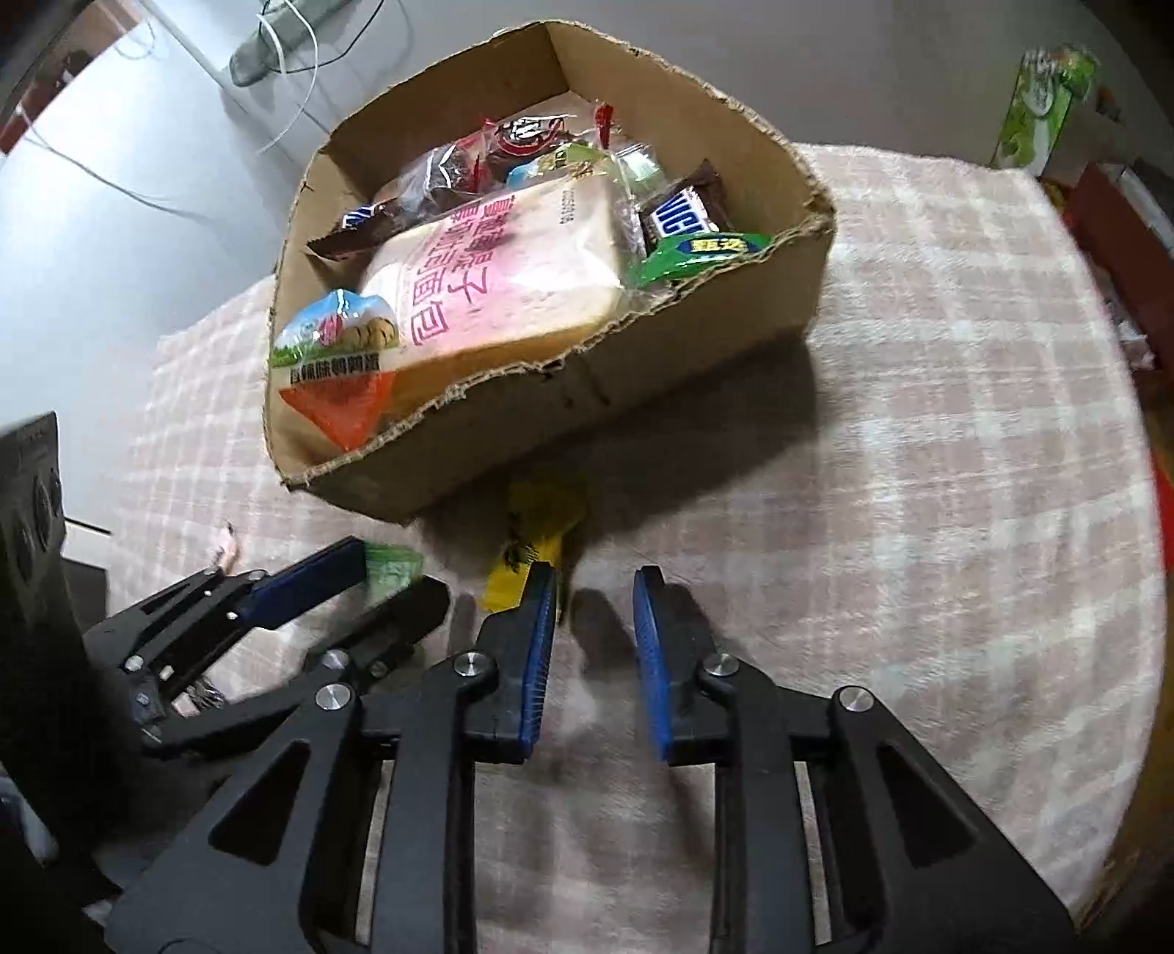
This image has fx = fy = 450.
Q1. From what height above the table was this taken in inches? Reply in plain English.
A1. The camera is at 5.4 inches.

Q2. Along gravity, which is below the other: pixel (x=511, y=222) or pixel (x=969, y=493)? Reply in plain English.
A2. Pixel (x=969, y=493) is lower.

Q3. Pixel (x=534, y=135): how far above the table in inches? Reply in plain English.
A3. Its height is 1.4 inches.

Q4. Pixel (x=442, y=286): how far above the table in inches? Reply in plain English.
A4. Its height is 2.1 inches.

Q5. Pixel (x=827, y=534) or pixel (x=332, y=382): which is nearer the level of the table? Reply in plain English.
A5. It's pixel (x=827, y=534).

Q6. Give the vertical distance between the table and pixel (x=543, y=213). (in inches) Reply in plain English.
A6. Its height is 1.6 inches.

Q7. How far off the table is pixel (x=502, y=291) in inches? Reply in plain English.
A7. It's 1.9 inches up.

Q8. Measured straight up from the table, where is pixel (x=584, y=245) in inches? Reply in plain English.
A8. Its height is 1.6 inches.

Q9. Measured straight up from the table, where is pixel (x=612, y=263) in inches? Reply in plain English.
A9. Its height is 1.5 inches.

